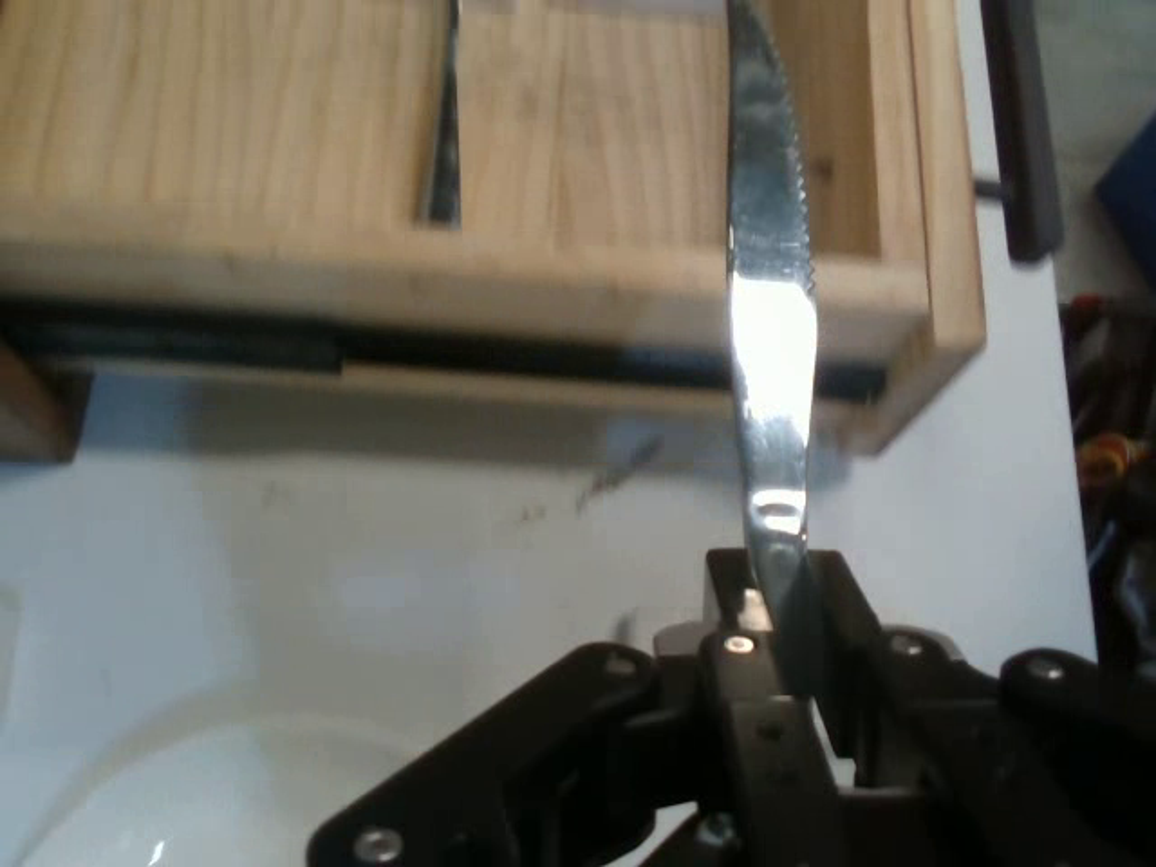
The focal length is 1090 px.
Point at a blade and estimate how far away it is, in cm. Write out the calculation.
Location: (768, 266)
Edges: (732, 347), (815, 343)
Size in the image = sqrt((815 - 732)^2 + (347 - 343)^2) = 83 px
True size ≈ 1.4 cm
Distance = focal length * true size / size in the image = 1090 * 1.4 / 83 = 18.4 cm
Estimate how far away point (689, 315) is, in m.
0.337
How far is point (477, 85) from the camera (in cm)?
46.1
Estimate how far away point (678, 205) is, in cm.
45.6
